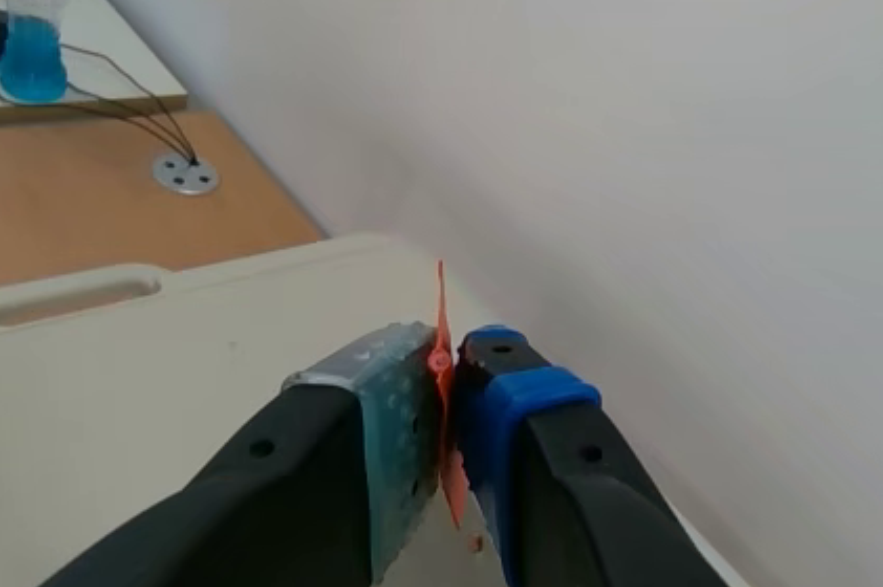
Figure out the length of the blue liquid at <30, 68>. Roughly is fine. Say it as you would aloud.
ninety millimetres
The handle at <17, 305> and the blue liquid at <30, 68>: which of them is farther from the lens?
the blue liquid
